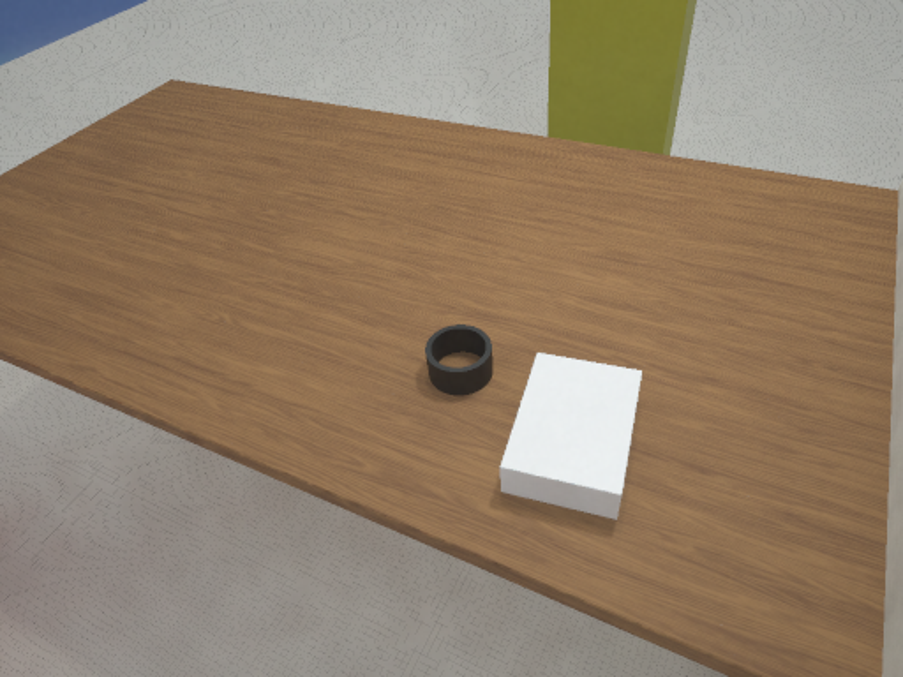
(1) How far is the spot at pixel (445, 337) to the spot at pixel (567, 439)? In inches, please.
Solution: 9.8 inches
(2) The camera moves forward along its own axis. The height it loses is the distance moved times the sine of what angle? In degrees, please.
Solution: 44°
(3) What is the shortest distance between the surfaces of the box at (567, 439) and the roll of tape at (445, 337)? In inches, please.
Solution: 2.4 inches
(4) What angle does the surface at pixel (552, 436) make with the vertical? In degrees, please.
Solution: 90°
